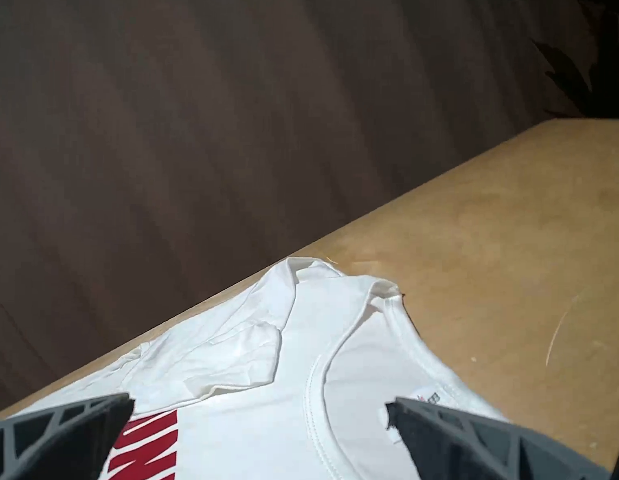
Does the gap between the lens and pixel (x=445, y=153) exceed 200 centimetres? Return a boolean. False
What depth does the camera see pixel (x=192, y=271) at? 97.2 centimetres
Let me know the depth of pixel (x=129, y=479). 21.8 centimetres
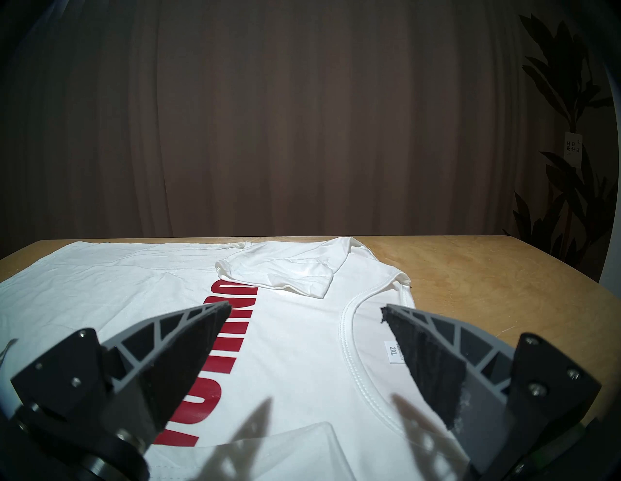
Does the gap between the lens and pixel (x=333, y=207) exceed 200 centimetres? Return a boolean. False
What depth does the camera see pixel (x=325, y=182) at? 93.9 centimetres
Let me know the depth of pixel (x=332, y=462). 10.0 centimetres
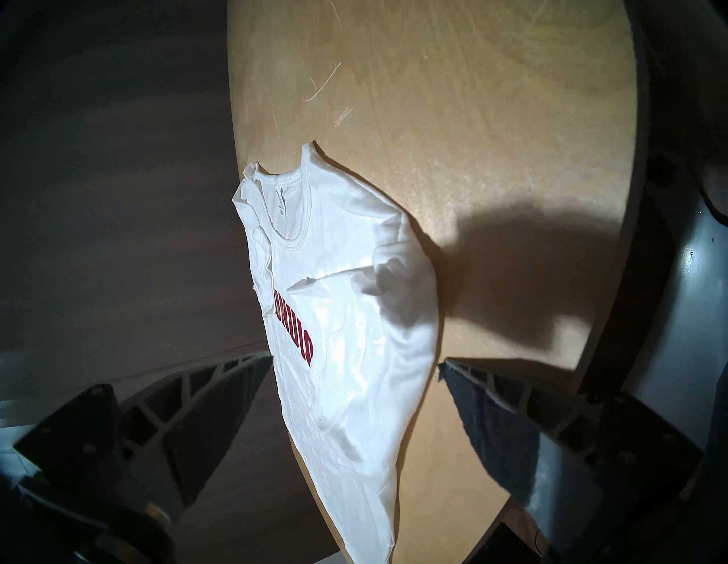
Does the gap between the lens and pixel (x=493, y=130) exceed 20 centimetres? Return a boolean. False
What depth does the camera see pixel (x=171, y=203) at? 89.0 centimetres
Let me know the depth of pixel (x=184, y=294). 102.0 centimetres
